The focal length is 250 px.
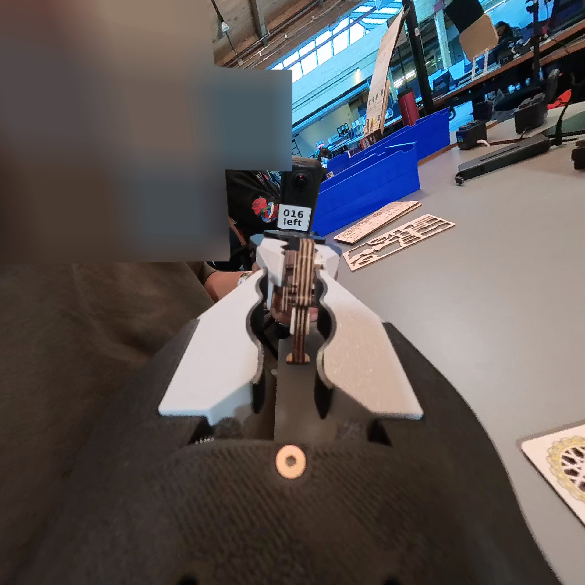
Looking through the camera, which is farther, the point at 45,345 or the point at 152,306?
the point at 152,306

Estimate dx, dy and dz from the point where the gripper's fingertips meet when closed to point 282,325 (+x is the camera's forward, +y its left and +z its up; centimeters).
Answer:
(18.1, 1.3, -6.0)

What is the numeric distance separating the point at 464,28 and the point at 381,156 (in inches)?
92.48

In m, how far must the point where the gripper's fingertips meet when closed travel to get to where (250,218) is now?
1.041

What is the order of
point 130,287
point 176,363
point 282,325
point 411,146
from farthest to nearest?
point 411,146
point 282,325
point 130,287
point 176,363

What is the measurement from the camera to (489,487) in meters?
0.050

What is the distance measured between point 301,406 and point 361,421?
0.184 metres

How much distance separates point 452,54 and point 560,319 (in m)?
7.238

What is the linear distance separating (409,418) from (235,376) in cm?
4.8

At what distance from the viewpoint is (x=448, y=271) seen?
28.9cm

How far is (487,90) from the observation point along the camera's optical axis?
2046 mm

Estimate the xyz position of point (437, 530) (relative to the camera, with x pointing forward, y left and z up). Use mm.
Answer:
(41, -25, -40)

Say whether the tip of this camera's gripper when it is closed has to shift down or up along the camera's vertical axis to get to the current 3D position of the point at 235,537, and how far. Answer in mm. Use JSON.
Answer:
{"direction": "down", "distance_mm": 55}

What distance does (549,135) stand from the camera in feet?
1.593

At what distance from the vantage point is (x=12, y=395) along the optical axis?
14.3 cm

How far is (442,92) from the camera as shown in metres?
3.846

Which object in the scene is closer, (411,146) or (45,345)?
(45,345)

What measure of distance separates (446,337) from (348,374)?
18.8cm

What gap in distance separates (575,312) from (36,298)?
396 millimetres

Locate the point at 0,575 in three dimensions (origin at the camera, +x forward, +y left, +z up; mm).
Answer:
(114, 135, -131)

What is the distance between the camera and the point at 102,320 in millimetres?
214

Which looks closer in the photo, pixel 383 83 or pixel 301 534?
pixel 301 534

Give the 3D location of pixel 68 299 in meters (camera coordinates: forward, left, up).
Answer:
(0.197, 0.180, -0.006)

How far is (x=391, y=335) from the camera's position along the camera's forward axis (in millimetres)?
87

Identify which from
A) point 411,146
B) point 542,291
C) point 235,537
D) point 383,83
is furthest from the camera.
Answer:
point 383,83

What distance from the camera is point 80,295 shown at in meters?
0.207

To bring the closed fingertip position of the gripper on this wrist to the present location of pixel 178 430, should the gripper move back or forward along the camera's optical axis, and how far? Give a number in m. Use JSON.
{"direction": "back", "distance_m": 0.094}
